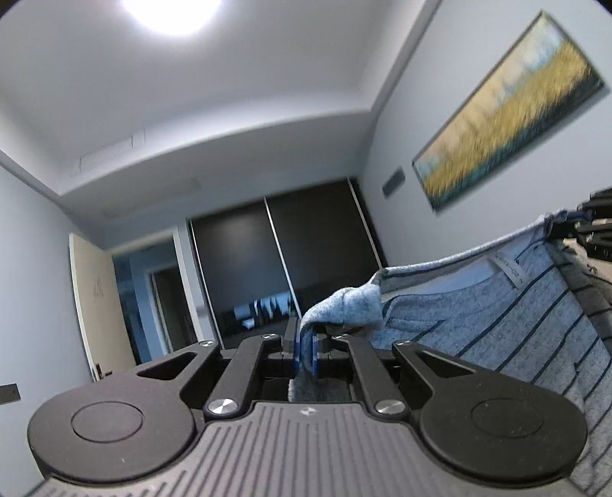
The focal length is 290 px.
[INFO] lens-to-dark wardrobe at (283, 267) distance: 2.73 metres
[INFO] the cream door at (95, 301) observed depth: 1.87 metres
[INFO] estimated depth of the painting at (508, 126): 1.08 metres
